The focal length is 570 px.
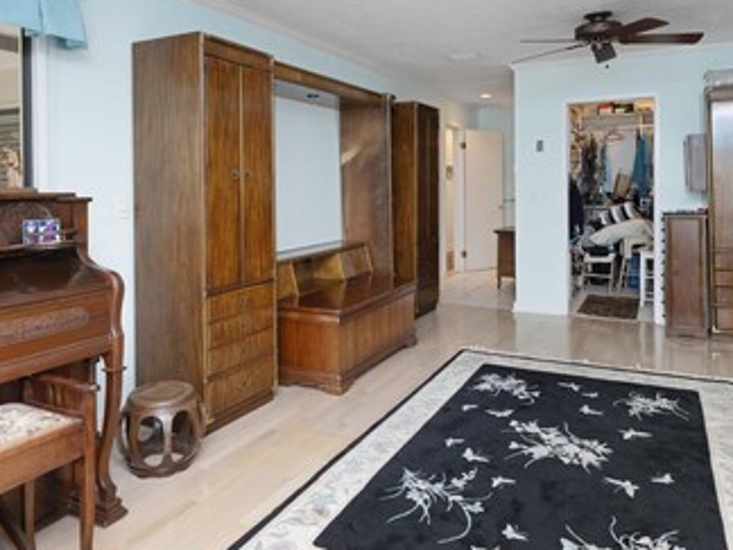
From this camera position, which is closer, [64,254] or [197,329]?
[64,254]

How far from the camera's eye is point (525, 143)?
579 centimetres

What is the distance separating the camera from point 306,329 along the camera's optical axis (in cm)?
381

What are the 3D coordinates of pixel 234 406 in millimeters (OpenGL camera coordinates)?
(-732, -702, -3333)

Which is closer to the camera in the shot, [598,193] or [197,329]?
[197,329]

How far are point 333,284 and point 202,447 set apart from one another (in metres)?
1.80

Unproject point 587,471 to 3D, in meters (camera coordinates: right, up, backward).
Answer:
(1.00, -0.87, -2.72)

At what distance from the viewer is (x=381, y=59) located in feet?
18.1

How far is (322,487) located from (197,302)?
1.11 meters

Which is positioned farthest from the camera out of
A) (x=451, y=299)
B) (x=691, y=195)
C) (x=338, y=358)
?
(x=451, y=299)

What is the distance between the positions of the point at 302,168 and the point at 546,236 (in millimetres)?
2682

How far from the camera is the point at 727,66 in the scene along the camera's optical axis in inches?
193

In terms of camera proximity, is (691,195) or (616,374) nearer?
(616,374)

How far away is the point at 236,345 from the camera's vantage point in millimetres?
3298

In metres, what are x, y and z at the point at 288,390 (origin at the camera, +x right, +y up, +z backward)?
(-0.50, -0.71, -3.85)

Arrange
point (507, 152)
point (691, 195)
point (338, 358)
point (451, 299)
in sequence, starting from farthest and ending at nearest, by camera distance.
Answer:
point (507, 152) > point (451, 299) > point (691, 195) > point (338, 358)

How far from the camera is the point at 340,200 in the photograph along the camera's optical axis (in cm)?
521

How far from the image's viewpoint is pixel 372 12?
12.9ft

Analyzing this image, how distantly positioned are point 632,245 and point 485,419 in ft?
14.1

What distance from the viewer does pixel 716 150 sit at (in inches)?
183

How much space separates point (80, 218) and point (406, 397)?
83.1 inches

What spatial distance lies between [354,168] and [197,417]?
9.13ft

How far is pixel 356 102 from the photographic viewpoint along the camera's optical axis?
4760mm
